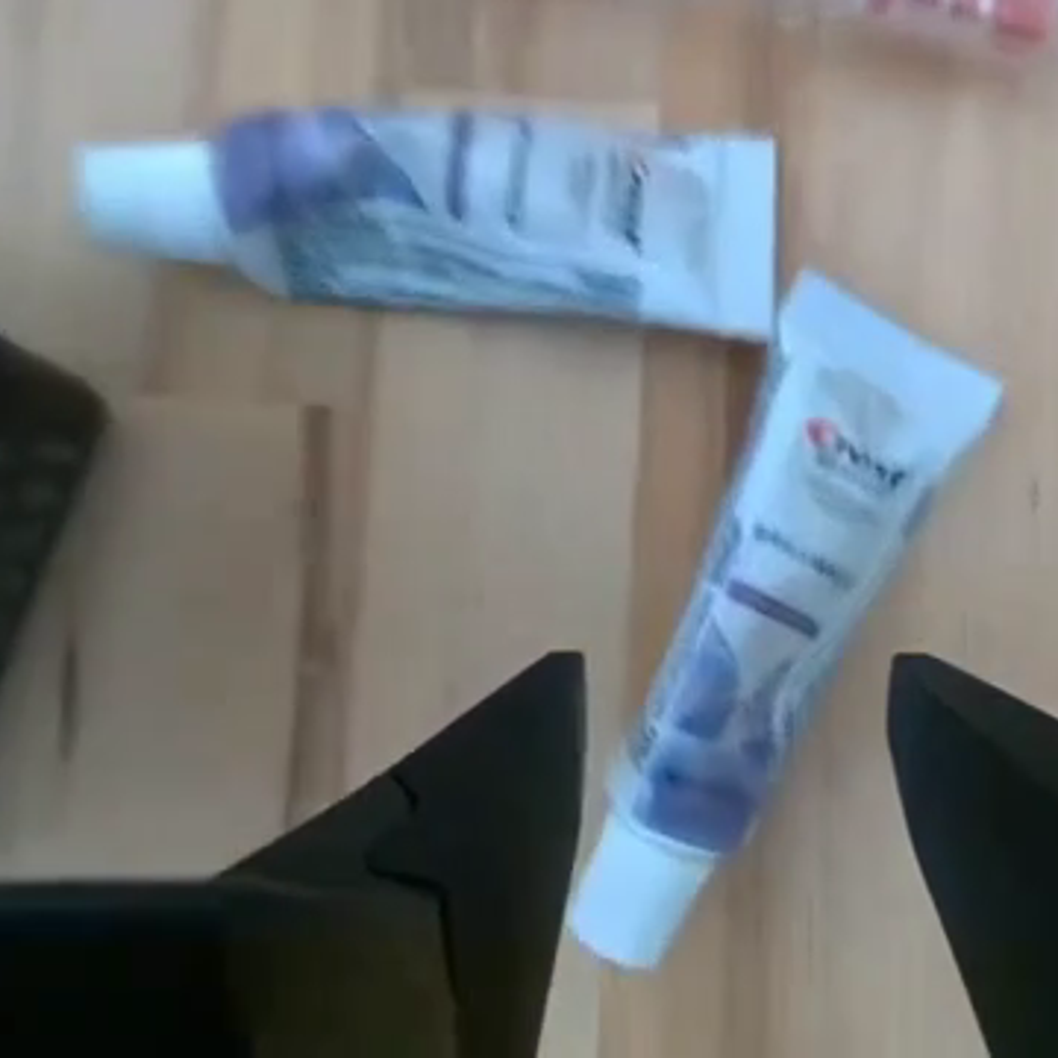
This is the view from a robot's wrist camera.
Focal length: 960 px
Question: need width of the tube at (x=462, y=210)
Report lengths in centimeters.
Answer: around 3 cm

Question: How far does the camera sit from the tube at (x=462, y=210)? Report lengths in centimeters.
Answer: around 14 cm

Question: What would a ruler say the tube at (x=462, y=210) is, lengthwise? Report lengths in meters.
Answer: around 0.10 m

